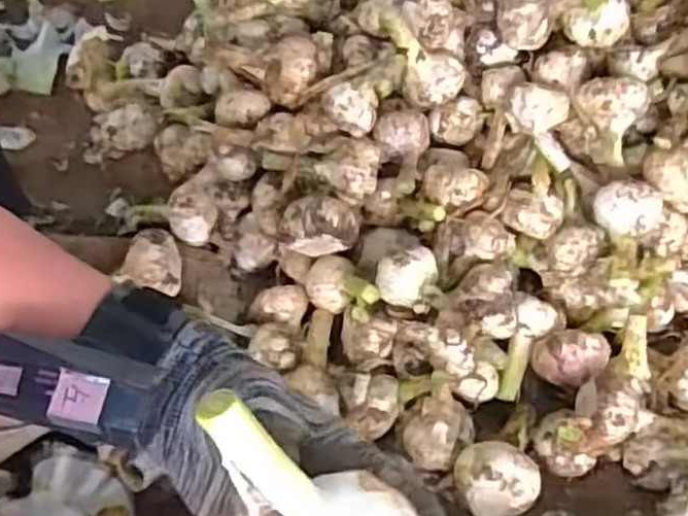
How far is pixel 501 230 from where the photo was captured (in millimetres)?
618

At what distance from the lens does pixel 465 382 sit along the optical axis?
0.60 meters

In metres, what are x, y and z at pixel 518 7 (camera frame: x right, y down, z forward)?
(0.158, -0.227, 0.654)

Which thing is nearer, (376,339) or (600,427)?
(600,427)

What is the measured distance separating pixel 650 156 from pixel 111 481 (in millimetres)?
509

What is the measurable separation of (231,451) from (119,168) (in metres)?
0.62

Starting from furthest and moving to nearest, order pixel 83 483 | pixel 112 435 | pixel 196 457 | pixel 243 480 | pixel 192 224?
pixel 192 224 > pixel 83 483 > pixel 196 457 > pixel 112 435 > pixel 243 480

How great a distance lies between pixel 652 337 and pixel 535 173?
0.18 metres

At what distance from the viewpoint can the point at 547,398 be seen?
0.63m

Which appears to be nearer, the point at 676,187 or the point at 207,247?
the point at 676,187

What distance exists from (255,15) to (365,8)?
0.11 m

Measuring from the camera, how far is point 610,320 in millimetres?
653

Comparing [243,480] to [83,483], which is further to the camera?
[83,483]

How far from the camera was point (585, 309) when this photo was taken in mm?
659

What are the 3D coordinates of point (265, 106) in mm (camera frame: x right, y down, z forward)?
(-72, -140, 671)

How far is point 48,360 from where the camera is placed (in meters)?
0.29

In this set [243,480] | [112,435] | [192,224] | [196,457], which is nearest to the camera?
[243,480]

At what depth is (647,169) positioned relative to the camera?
629 millimetres

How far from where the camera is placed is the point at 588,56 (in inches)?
25.74

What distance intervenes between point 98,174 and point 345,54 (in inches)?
12.11

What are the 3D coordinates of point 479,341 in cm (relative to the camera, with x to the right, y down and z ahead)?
(10.0, 6.1, 54.7)

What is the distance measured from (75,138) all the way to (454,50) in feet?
1.41

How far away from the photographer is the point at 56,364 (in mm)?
288
